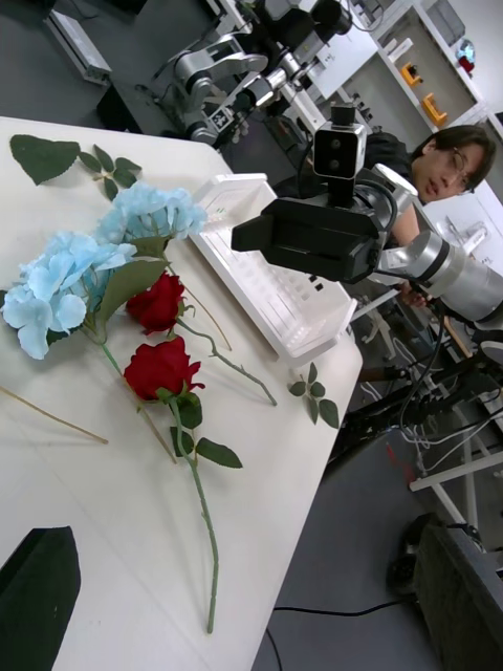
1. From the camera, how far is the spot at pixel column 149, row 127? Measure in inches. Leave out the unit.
86
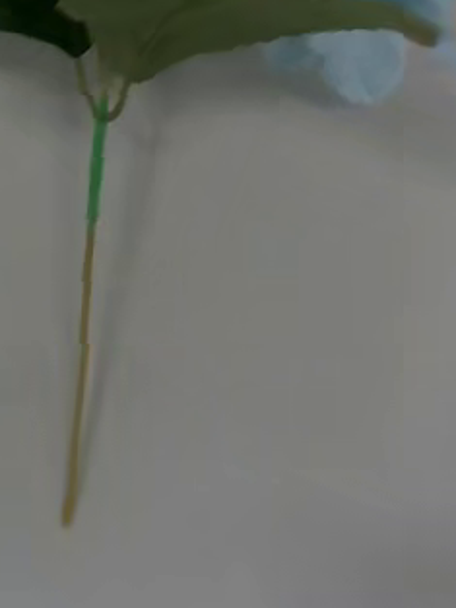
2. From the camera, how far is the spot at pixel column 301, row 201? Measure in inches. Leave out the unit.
10
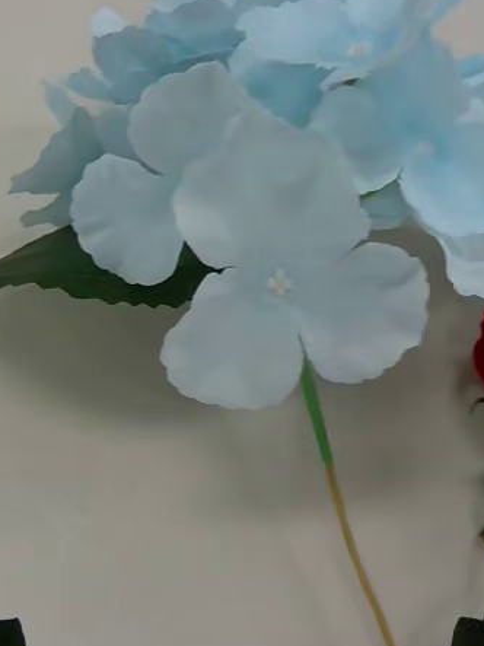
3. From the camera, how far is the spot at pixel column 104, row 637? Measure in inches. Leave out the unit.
7
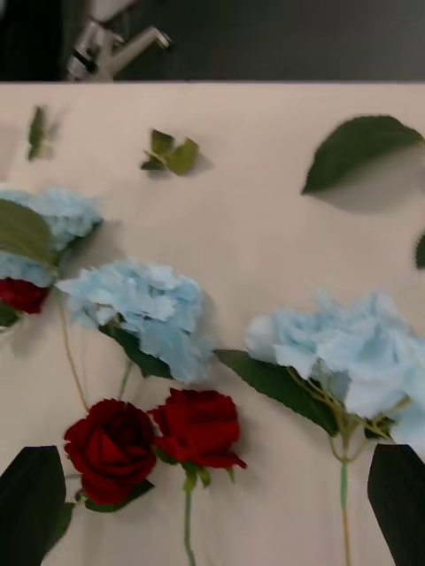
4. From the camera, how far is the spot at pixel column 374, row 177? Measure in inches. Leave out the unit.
12
